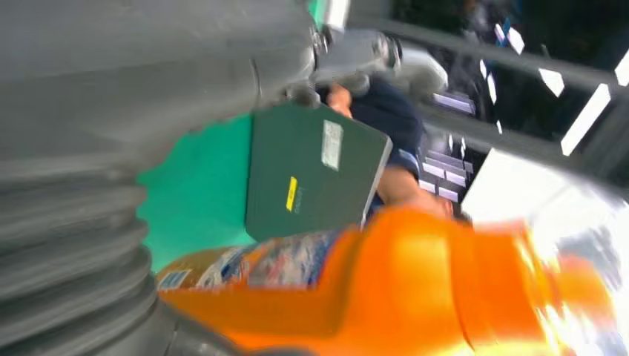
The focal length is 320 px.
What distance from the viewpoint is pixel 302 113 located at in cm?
38.7
